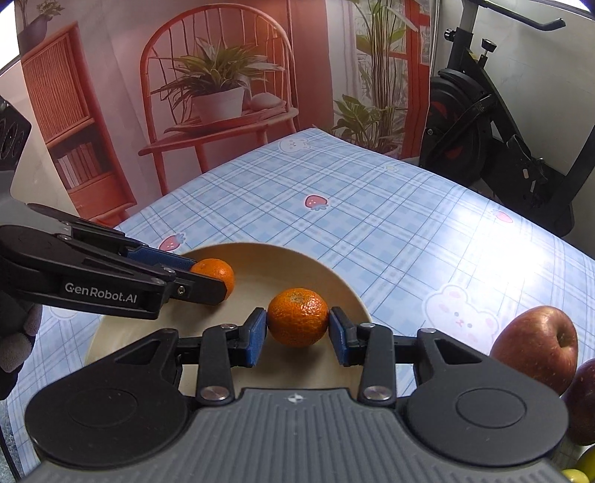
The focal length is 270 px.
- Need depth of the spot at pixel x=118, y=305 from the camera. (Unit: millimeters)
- approx. 99 millimetres
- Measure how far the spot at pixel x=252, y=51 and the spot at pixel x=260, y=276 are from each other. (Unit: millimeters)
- approx. 656 millimetres
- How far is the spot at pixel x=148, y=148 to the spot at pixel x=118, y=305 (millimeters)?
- approx. 713 millimetres
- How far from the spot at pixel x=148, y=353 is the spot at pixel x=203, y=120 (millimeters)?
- approx. 730 millimetres
